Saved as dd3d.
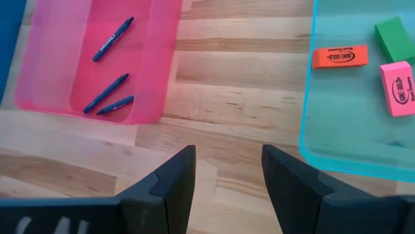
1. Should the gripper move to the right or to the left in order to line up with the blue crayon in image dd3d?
Left
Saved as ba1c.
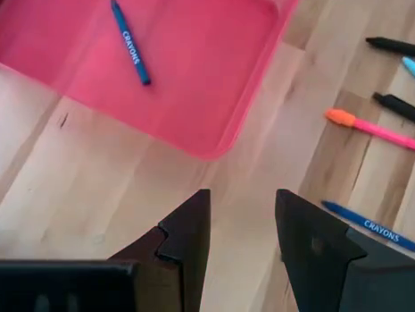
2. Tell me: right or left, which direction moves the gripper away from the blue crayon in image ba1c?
Right
